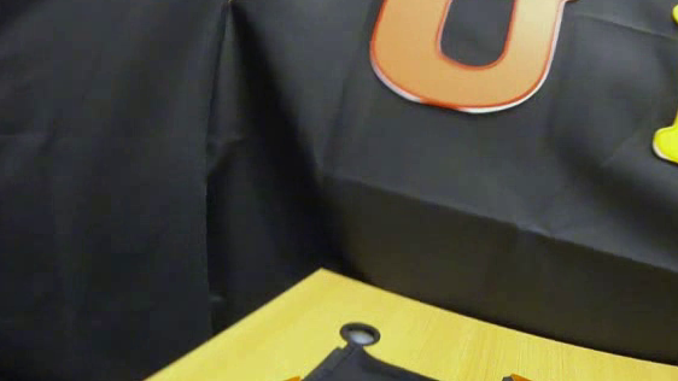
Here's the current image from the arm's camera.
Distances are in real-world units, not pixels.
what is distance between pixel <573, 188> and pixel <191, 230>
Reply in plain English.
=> ~25.1 inches
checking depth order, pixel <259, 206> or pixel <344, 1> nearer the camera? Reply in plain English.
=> Pixel <344, 1> sits closer.
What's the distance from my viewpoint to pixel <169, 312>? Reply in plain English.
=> It's roughly 27.1 inches from the lens.
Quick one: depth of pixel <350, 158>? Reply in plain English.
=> Around 21.7 inches.
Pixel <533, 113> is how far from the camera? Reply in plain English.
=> Maybe 17.3 inches.
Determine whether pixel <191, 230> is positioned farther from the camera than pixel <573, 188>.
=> yep
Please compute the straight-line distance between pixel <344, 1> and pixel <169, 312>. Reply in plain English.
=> 27.7 inches or so.
